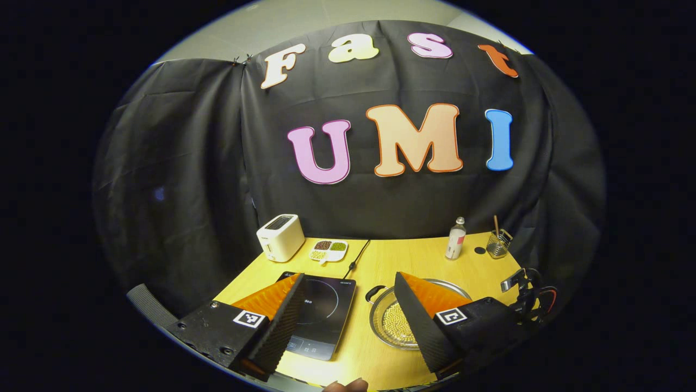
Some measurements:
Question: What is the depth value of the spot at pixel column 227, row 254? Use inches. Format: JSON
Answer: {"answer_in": 27.5}

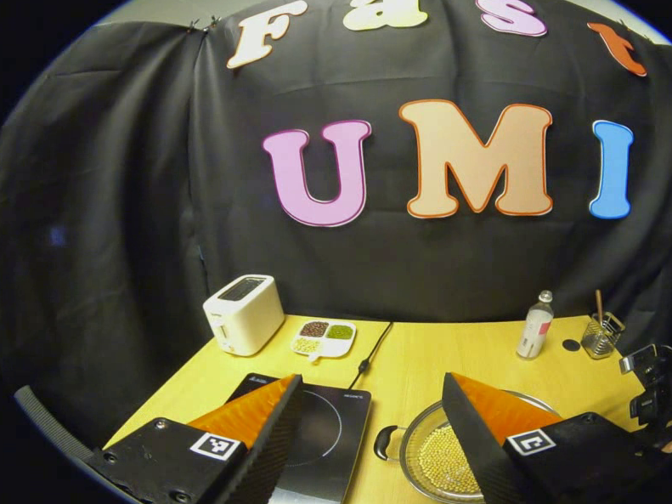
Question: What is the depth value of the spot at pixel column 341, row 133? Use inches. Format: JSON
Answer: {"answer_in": 22.0}

